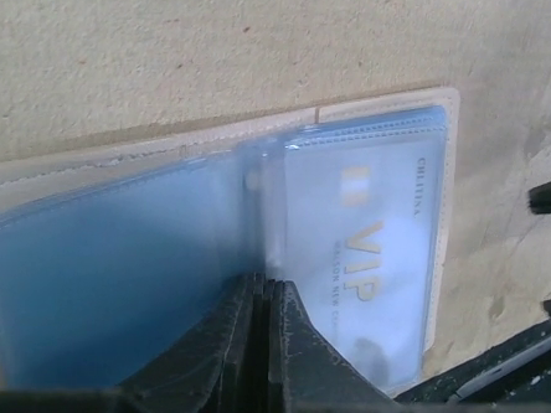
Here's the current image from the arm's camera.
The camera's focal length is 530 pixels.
Input: Point <485, 9> vs point <49, 58>, which is nearer the lens?
Output: Point <49, 58>.
Input: How far from point <117, 370> is point <485, 9>?
Output: Roughly 16.3 cm.
Input: Pick the nearer of point <245, 270> and point <336, 292>.
Output: Point <245, 270>.
Input: Looking at this photo, is point <117, 370> farther from the camera than point <516, 243>?
Output: Nope.
Input: How far is point <468, 380> from where the picture was taken?
Output: Roughly 26.0 cm.
Input: How far is point <245, 270> located from point <516, 243>?
Output: Roughly 15.5 cm.
